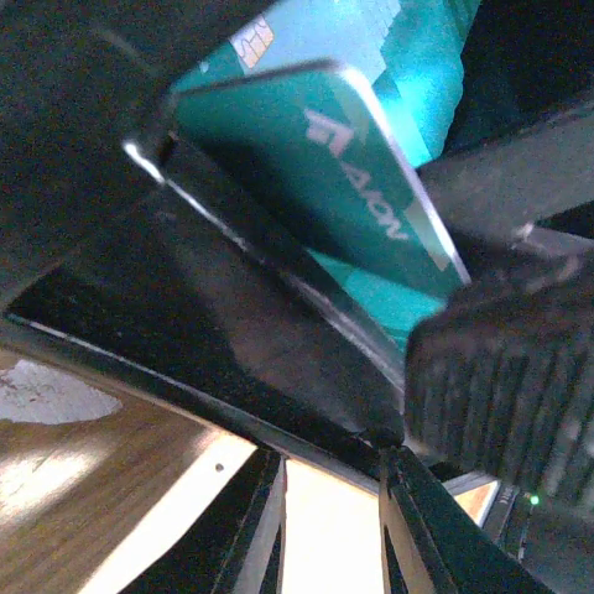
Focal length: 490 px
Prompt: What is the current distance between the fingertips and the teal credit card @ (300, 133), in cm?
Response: Around 6.8 cm to the teal credit card @ (300, 133).

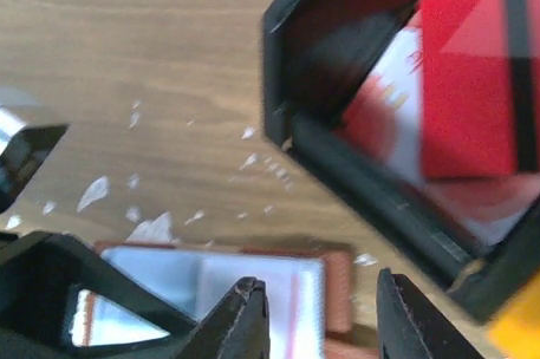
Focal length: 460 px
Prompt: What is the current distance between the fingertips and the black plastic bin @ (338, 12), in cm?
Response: Around 12.1 cm to the black plastic bin @ (338, 12).

